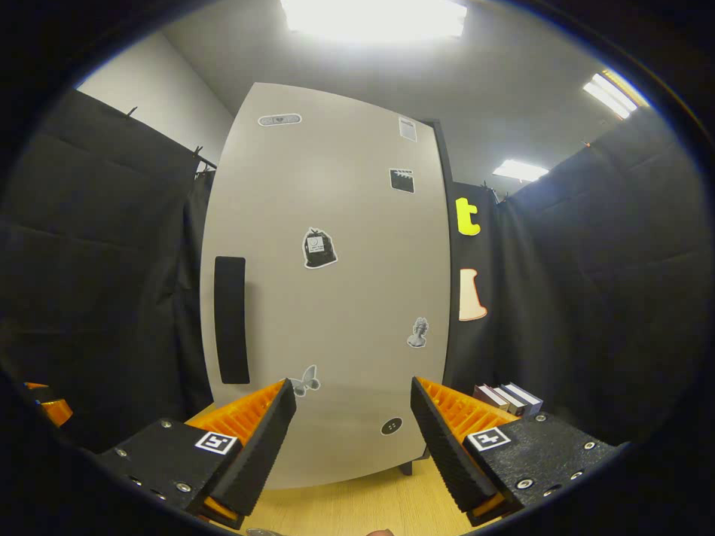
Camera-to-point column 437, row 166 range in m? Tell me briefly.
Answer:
The estimated depth of point column 437, row 166 from the camera is 0.395 m.
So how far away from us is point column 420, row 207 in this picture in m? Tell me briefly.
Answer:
Point column 420, row 207 sits 0.378 m from the camera.
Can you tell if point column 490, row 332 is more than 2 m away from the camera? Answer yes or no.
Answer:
no
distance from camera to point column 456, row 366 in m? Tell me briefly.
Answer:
Along the camera's viewing axis, point column 456, row 366 is 0.982 m out.
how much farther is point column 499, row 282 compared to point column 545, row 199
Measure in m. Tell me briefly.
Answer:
In this image, point column 499, row 282 is behind point column 545, row 199 by roughly 0.245 m.
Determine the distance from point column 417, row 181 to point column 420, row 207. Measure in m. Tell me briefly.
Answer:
The real-world distance between point column 417, row 181 and point column 420, row 207 is approximately 0.056 m.
